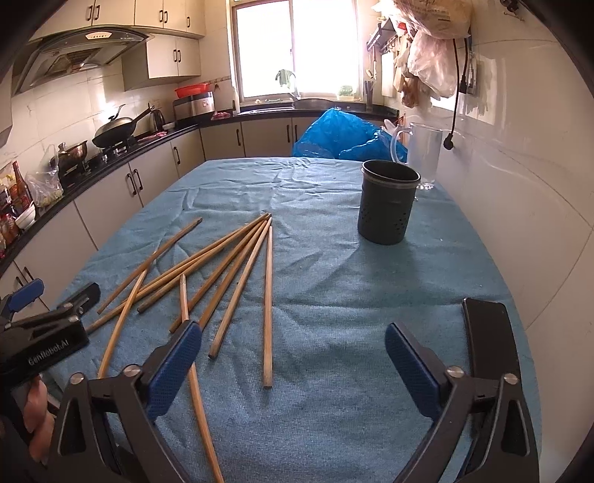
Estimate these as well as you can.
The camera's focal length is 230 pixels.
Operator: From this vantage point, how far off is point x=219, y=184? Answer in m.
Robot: Somewhere near 0.493 meters.
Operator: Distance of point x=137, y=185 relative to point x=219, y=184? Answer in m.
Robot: 0.872 meters or so.
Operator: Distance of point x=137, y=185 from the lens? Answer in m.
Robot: About 0.990 meters from the camera.
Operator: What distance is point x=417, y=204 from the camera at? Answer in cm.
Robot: 39.6 centimeters or so.
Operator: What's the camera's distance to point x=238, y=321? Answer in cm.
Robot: Point x=238, y=321 sits about 21.8 centimeters away.
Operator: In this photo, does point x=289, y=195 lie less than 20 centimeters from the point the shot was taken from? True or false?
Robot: false
